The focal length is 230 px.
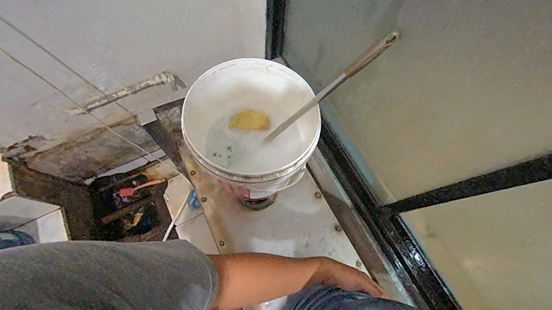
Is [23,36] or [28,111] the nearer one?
[23,36]

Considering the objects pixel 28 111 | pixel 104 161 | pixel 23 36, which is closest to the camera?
pixel 23 36

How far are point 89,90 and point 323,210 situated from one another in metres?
0.967

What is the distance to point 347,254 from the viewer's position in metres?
0.700

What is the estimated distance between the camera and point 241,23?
1099 millimetres

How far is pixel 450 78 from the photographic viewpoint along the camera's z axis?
63.3 cm

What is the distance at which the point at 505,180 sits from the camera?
1.084 ft

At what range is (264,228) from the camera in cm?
72.5

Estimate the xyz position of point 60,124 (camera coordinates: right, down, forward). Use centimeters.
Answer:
(-87.0, -12.5, 94.3)

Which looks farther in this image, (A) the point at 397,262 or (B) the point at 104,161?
(B) the point at 104,161

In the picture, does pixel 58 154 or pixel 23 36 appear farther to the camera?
pixel 58 154

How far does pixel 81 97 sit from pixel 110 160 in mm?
449

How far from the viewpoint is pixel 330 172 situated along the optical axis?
819 mm

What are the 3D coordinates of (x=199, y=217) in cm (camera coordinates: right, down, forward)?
(-43.7, 36.0, 134.0)

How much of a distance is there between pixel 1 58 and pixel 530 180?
1.165 meters

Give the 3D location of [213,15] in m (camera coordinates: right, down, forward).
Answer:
(-0.267, -0.600, 1.005)

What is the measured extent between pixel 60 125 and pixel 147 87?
374mm

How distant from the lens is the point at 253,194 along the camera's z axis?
0.676 metres

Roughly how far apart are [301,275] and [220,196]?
14.74 inches

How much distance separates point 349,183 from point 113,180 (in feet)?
4.486

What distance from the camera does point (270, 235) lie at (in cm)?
71.8

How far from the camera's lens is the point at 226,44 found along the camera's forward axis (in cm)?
119.4

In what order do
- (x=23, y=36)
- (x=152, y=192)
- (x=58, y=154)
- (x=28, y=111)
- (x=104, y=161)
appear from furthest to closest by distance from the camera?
(x=152, y=192), (x=104, y=161), (x=58, y=154), (x=28, y=111), (x=23, y=36)
